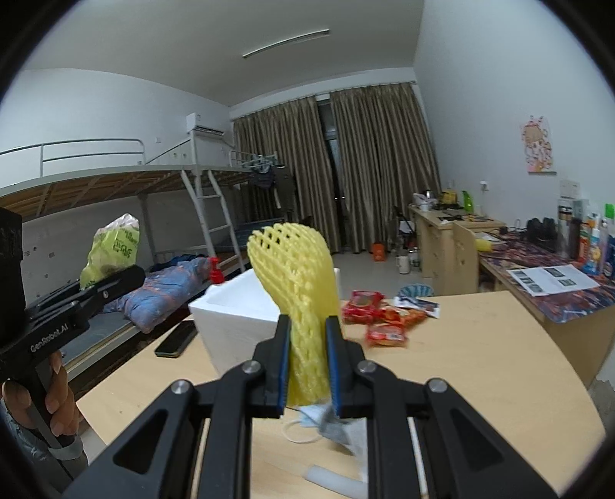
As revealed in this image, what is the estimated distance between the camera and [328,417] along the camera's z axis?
0.216 meters

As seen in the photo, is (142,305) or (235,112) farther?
(235,112)

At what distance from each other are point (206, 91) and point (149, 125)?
1.294 metres

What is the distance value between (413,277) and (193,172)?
2.488 metres

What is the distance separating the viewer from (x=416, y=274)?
2537 millimetres

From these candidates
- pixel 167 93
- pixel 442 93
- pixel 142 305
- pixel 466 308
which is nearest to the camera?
pixel 466 308

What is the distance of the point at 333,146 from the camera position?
3546 mm

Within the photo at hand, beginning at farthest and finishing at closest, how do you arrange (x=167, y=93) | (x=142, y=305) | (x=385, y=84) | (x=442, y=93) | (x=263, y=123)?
(x=263, y=123), (x=385, y=84), (x=167, y=93), (x=442, y=93), (x=142, y=305)

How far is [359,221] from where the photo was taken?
359.6 centimetres

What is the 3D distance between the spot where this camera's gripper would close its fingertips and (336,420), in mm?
164

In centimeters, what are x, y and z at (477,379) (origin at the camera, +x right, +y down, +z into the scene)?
(26.1, 18.1, 25.9)

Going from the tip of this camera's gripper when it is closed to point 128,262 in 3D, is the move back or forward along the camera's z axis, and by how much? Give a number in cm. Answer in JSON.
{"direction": "forward", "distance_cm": 2.5}

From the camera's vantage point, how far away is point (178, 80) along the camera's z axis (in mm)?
2208

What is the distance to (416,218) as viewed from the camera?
2.604 m

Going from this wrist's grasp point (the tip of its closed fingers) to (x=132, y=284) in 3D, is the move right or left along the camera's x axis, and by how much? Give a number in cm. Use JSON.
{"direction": "left", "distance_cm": 14.0}

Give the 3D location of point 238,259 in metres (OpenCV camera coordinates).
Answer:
(-0.658, -0.023, 2.182)

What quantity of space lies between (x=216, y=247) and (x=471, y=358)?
10.713 feet

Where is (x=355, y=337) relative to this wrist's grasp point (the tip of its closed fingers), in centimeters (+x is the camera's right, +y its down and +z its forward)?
(9.5, 11.5, 31.9)

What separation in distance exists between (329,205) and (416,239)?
5.022 feet

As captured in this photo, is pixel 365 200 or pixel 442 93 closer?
pixel 442 93

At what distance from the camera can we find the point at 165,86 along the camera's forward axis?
7.235 ft

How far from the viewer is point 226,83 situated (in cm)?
276.8

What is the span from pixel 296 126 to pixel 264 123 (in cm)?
61.4

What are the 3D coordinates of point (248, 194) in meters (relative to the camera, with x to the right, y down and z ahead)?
(-1.058, -1.204, 4.010)

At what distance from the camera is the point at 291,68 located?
8.776 ft

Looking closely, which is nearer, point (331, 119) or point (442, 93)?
point (442, 93)

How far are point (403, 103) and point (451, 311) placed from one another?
367.0 cm
